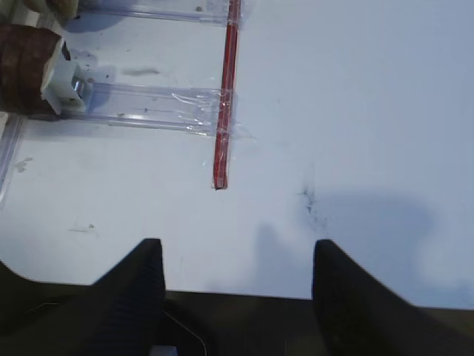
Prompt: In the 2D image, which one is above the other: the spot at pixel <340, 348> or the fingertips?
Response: The fingertips.

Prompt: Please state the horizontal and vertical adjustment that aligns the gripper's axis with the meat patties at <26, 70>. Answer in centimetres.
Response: 14.4 cm to the left / 4.4 cm up.

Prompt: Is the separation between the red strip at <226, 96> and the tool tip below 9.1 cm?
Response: No.

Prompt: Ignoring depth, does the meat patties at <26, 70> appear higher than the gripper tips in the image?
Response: Yes.

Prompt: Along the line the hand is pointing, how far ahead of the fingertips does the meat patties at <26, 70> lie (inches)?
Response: 6.2 in.

